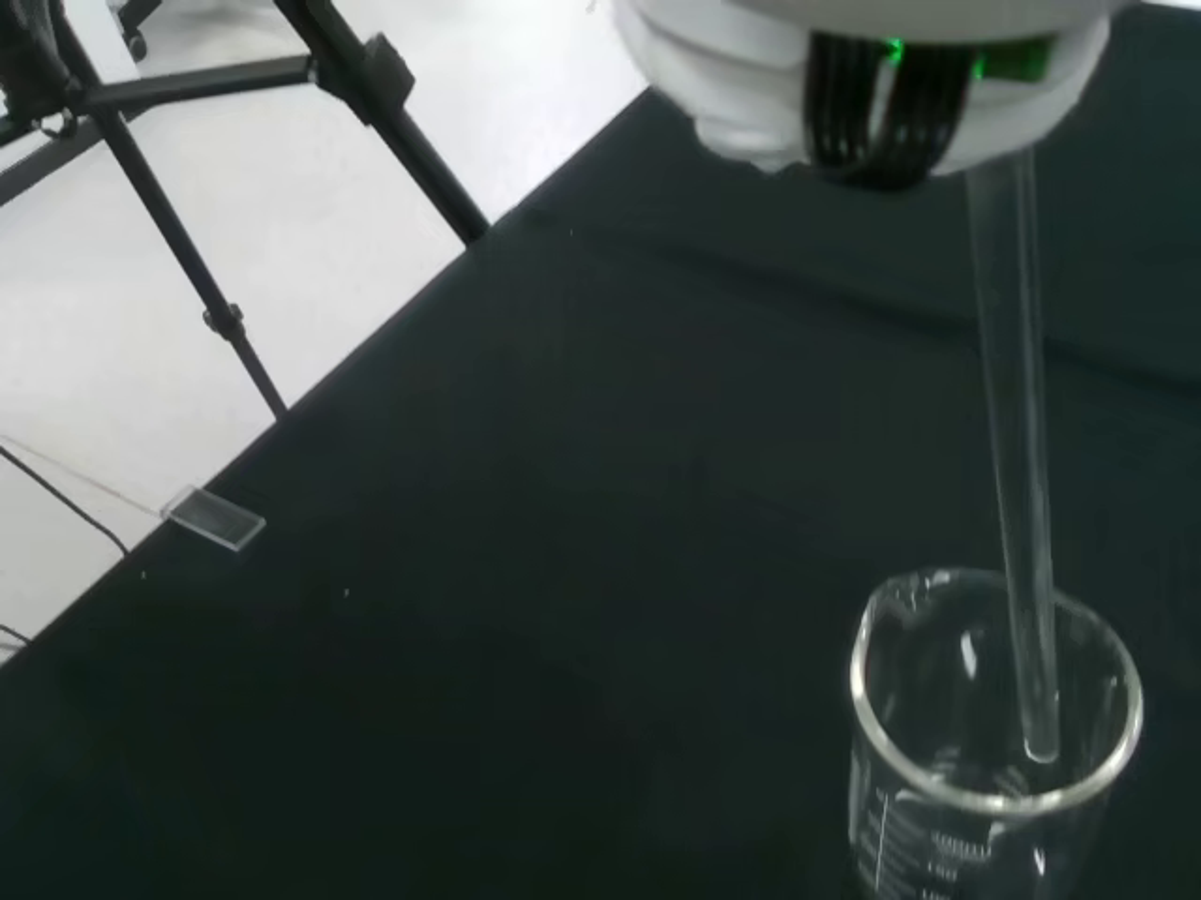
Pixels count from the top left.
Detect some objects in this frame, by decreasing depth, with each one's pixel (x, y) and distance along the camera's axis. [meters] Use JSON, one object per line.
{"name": "black tripod", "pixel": [45, 72], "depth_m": 0.619}
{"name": "glass beaker", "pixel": [948, 801], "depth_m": 0.263}

